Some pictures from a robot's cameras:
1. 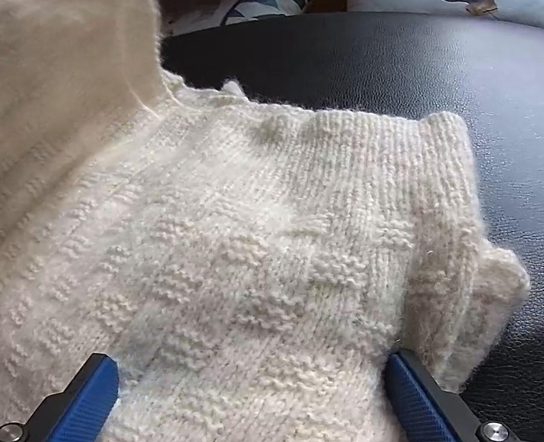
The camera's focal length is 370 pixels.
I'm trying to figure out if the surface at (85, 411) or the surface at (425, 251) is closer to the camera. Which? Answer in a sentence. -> In the depth comparison of the surface at (85, 411) and the surface at (425, 251), the closer one is the surface at (85, 411).
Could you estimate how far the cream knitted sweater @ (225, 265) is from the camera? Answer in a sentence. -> The cream knitted sweater @ (225, 265) lies at roughly 11.9cm from the camera.
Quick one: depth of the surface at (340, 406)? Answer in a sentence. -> Along the camera's viewing axis, the surface at (340, 406) is 9.1cm out.
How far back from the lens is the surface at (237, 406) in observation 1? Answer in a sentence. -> From where the picture was taken, the surface at (237, 406) in observation 1 is about 9.3cm away.
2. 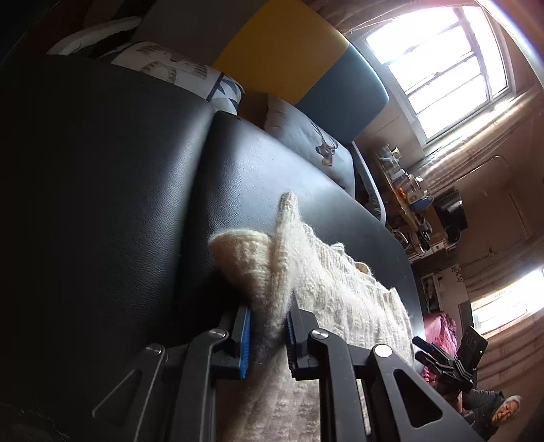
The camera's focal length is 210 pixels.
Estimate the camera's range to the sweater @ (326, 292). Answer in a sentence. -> The distance from the camera to the sweater @ (326, 292) is 16.4cm.
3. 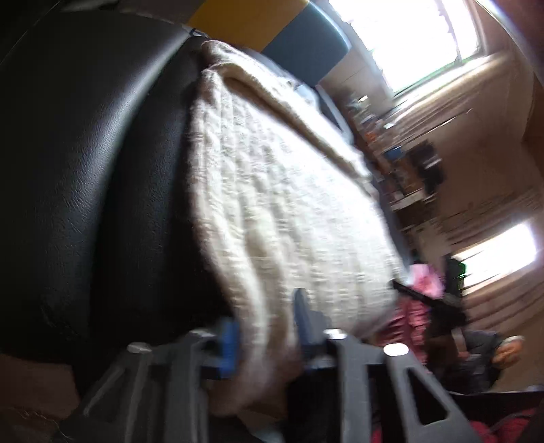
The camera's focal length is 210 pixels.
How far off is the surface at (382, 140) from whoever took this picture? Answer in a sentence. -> The distance between the camera and the surface at (382, 140) comes out to 140.6cm.
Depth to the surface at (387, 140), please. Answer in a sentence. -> The surface at (387, 140) is at a depth of 141.6cm.
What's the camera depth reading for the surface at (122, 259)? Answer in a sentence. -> As far as I can tell, the surface at (122, 259) is 9.6cm from the camera.
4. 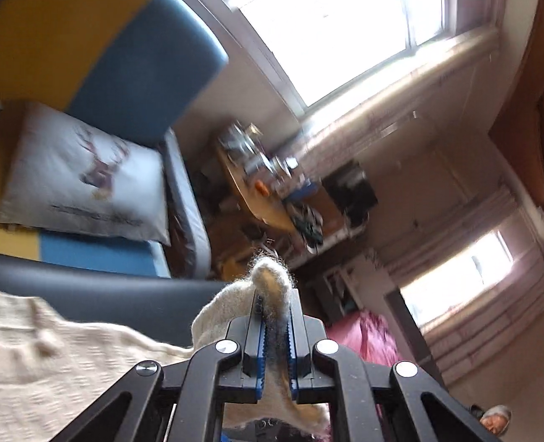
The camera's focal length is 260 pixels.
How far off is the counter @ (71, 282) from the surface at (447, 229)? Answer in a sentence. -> The 3D distance between the surface at (447, 229) and the counter @ (71, 282) comes to 311.2cm.
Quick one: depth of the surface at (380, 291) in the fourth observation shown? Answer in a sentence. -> The surface at (380, 291) in the fourth observation shown is at a depth of 253.2cm.
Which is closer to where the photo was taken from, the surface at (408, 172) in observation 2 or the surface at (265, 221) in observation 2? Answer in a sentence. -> Depth-wise, of the surface at (408, 172) in observation 2 and the surface at (265, 221) in observation 2, the nearer is the surface at (265, 221) in observation 2.
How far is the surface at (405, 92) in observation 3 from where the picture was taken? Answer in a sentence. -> The surface at (405, 92) in observation 3 appears at a camera distance of 121.3cm.
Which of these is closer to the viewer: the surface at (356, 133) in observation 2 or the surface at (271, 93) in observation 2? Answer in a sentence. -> Comparing how far the surface at (356, 133) in observation 2 and the surface at (271, 93) in observation 2 are from the camera, the nearer is the surface at (271, 93) in observation 2.
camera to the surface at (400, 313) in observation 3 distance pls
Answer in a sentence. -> The distance from the camera to the surface at (400, 313) in observation 3 is 93.9cm.
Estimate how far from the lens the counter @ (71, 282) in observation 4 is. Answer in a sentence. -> The camera sees the counter @ (71, 282) in observation 4 at a depth of 31.0cm.
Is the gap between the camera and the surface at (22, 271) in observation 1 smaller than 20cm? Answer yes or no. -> Yes
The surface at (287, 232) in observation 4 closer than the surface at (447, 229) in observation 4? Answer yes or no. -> Yes
